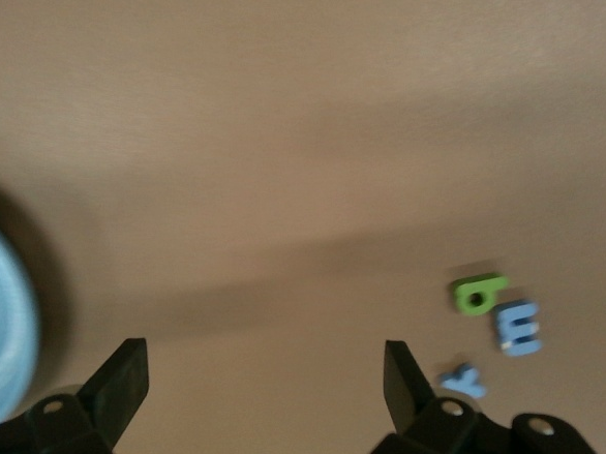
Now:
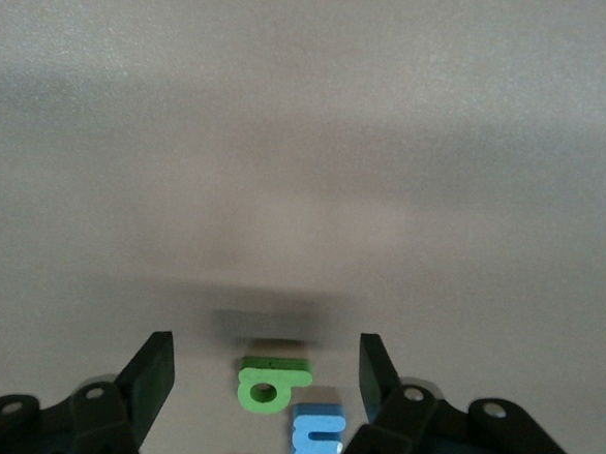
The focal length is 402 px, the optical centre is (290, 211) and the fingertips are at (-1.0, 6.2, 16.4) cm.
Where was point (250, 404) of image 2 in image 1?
[468, 311]
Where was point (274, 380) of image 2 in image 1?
[483, 288]
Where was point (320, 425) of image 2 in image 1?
[517, 314]
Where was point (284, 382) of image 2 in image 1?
[490, 287]
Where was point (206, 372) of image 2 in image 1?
[425, 301]
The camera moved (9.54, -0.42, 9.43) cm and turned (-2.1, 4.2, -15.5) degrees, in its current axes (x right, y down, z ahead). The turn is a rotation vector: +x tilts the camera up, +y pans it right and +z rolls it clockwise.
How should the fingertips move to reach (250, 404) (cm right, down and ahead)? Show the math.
Same point in image 1: (468, 311)
Lens distortion: small
With the camera's turn undone = (468, 311) rotated by (2.1, -4.2, 15.5) degrees = (403, 332)
Shift in x = 403 - 250 = 153 px
Pixels from centre = 403 - 290 = 113 px
Depth = (focal length * move right - pixels from centre * move ahead) / shift = (402 * 9.54 - 113 * 9.43) / 153 = (3835.08 - 1065.59) / 153 = 2769.49 / 153 = 18.1 cm
Right of the camera = (x - centre x) * depth / focal length = (250 - 290) * 18.1 / 402 = -1.8 cm
Down from the camera = (y - centre y) * depth / focal length = (404 - 211) * 18.1 / 402 = 8.7 cm
Offset = (right, down, depth) - fingertips = (-1.8, 8.7, 18.1) - (-1.0, 6.2, 16.4) = (-0.8, 2.5, 1.7) cm
If I closed now, would that point be between the fingertips? no
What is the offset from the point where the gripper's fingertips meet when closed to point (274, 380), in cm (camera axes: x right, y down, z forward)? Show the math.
Same point in image 1: (483, 288)
Lens distortion: small
With the camera's turn undone = (483, 288) rotated by (2.1, -4.2, 15.5) degrees = (423, 314)
Shift in x = 423 - 274 = 149 px
Pixels from centre = 423 - 290 = 133 px
Depth = (focal length * move right - pixels from centre * move ahead) / shift = (402 * 9.54 - 133 * 9.43) / 149 = (3835.08 - 1254.19) / 149 = 2580.89 / 149 = 17.3 cm
Right of the camera = (x - centre x) * depth / focal length = (274 - 290) * 17.3 / 402 = -0.7 cm
Down from the camera = (y - centre y) * depth / focal length = (380 - 211) * 17.3 / 402 = 7.3 cm
Offset = (right, down, depth) - fingertips = (-0.7, 7.3, 17.3) - (-1.0, 6.2, 16.4) = (0.3, 1.1, 0.9) cm
If I closed now, would that point be between the fingertips? maybe
